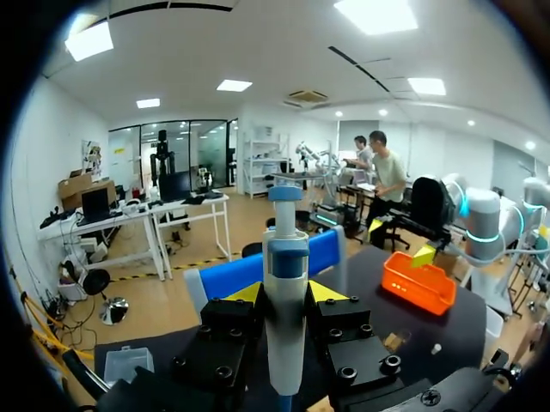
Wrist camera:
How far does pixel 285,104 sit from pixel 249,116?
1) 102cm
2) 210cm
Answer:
1)
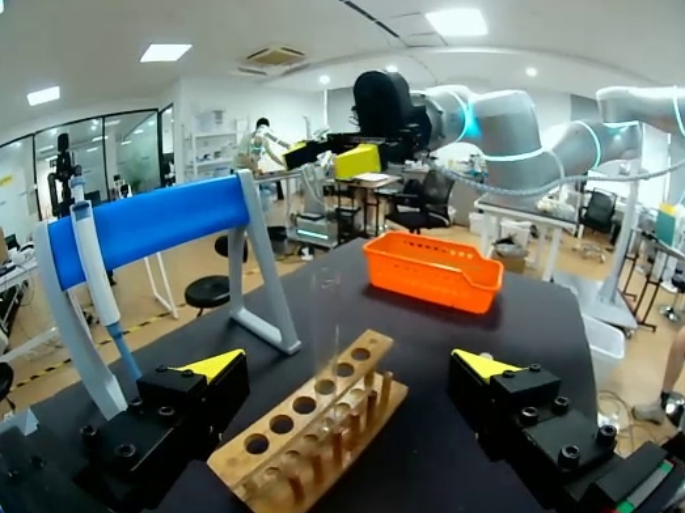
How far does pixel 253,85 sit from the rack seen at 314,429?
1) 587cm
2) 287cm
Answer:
1)
